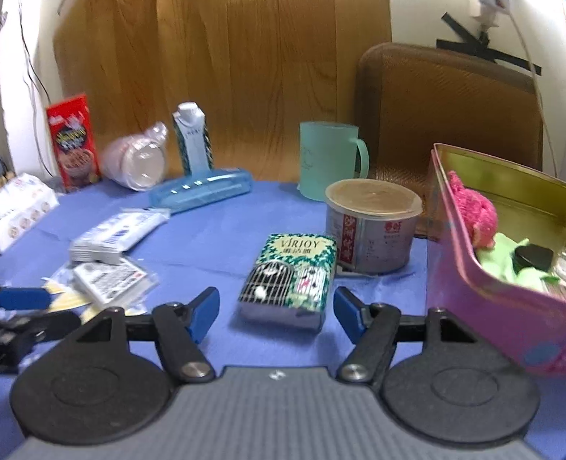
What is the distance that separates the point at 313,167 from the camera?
1.093 feet

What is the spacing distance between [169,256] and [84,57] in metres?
0.574

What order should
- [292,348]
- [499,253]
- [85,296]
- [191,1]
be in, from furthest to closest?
[191,1] → [499,253] → [85,296] → [292,348]

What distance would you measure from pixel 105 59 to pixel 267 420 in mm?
660

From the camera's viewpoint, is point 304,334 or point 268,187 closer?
point 304,334

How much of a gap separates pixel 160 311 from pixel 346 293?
0.077 m

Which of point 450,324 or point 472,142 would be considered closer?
point 450,324

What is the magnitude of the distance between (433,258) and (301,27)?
374 millimetres

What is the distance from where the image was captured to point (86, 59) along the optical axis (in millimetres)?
397

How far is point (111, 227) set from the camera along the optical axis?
22.8 cm

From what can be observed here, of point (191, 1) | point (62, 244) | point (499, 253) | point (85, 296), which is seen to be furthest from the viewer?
point (191, 1)

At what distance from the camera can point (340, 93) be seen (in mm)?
375

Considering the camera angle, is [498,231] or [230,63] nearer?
[498,231]

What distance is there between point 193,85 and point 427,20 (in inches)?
16.34

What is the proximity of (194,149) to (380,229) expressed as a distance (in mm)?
297

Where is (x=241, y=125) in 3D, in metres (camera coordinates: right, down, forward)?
(-0.070, -0.180, 0.435)

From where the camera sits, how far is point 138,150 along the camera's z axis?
360 millimetres

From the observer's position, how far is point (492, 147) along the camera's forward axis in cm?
31.8

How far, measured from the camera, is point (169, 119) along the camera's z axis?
454 millimetres

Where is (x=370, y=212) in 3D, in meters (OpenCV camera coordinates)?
(0.063, -0.012, 0.186)

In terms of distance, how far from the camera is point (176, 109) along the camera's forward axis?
443mm

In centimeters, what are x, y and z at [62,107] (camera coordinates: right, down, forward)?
(-39.8, -22.1, 32.5)

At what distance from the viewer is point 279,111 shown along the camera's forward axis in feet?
1.347
